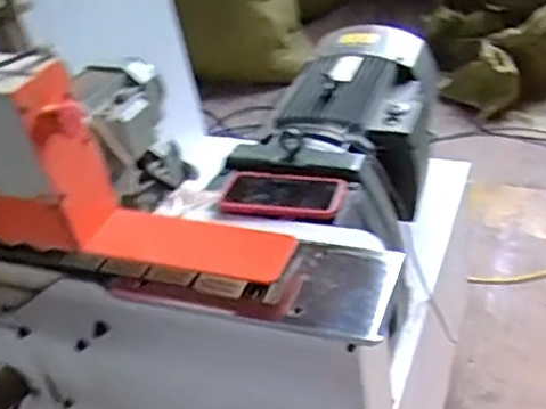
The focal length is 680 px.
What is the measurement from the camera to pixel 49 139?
81.2 cm

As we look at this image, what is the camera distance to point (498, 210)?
247.1 cm

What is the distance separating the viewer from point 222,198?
1020 millimetres

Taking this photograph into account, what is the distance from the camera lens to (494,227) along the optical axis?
2.410 meters

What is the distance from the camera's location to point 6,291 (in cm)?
106.4

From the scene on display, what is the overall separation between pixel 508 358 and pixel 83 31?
58.68 inches

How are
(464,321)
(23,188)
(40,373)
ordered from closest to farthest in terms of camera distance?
(23,188)
(40,373)
(464,321)

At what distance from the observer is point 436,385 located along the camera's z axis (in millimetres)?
1274

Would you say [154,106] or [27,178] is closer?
[27,178]

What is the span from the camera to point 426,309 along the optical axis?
1224 millimetres

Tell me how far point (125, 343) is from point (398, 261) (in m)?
0.412

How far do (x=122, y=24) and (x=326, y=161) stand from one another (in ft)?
2.832

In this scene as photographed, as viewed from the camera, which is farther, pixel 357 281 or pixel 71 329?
pixel 71 329

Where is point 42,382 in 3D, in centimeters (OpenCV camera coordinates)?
(-37.7, 29.3, 117.0)

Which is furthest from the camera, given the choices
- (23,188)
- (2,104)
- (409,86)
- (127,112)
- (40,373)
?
(409,86)

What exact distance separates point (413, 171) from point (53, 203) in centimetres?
64.9

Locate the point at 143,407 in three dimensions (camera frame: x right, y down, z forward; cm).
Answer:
(-20.2, 31.9, 110.2)

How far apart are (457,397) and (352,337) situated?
1.161 metres

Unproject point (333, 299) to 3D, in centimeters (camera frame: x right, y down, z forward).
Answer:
(7.2, 11.1, 80.4)

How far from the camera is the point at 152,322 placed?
3.011 ft

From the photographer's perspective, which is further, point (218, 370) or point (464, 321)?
point (464, 321)

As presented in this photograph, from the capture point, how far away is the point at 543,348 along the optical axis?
2.006 meters

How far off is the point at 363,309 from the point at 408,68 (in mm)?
749
